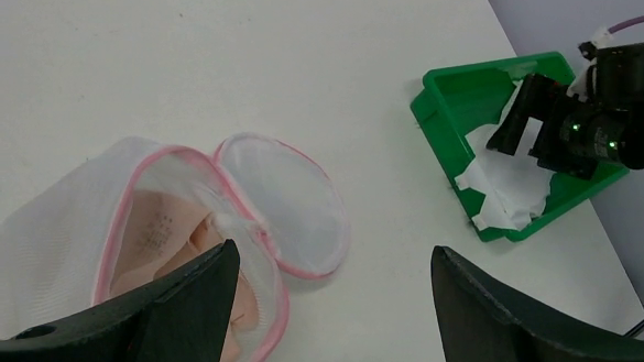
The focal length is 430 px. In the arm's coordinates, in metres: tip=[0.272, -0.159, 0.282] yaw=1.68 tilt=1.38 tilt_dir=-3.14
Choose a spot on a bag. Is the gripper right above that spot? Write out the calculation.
Bag: pixel (65, 254)
Spot straight below the gripper: (188, 350)
Error right in the image ≈ -0.101 m
Error up in the image ≈ 0.043 m
Image right, in the arm's axes = (cos(yaw), sin(yaw)) = (cos(1.68), sin(1.68)) = (-0.109, 0.994)
Image up, in the arm's axes = (-sin(yaw), cos(yaw)) = (-0.994, -0.109)
Move = error right * image right + error up * image up = -0.101 * (-0.109, 0.994) + 0.043 * (-0.994, -0.109) = (-0.032, -0.105) m
New position = tip + move = (0.272, -0.159) + (-0.032, -0.105) = (0.240, -0.264) m
Length of the move = sqrt((-0.032)^2 + (-0.105)^2) = 0.110 m
Lined up (within 0.02 m)? 0.110 >= 0.02, so no
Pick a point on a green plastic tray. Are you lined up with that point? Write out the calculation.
Green plastic tray: pixel (439, 111)
Spot straight below the gripper: (188, 350)
Error right in the image ≈ 0.246 m
Error up in the image ≈ 0.306 m
Image right, in the arm's axes = (cos(yaw), sin(yaw)) = (cos(1.68), sin(1.68)) = (-0.109, 0.994)
Image up, in the arm's axes = (-sin(yaw), cos(yaw)) = (-0.994, -0.109)
Move = error right * image right + error up * image up = 0.246 * (-0.109, 0.994) + 0.306 * (-0.994, -0.109) = (-0.331, 0.211) m
New position = tip + move = (0.272, -0.159) + (-0.331, 0.211) = (-0.059, 0.052) m
Length of the move = sqrt((-0.331)^2 + 0.211^2) = 0.393 m
Lined up (within 0.02 m)? 0.393 >= 0.02, so no
